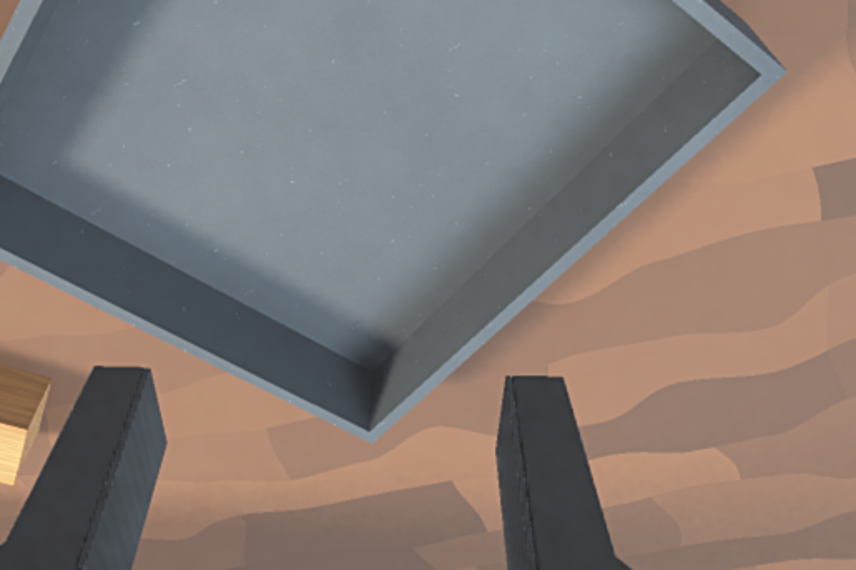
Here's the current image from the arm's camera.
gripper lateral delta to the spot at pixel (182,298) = Left: 2.6 inches
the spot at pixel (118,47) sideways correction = Left: 2.9 inches
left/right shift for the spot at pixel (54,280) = Left: 3.9 inches
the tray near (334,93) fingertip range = 5.7 inches
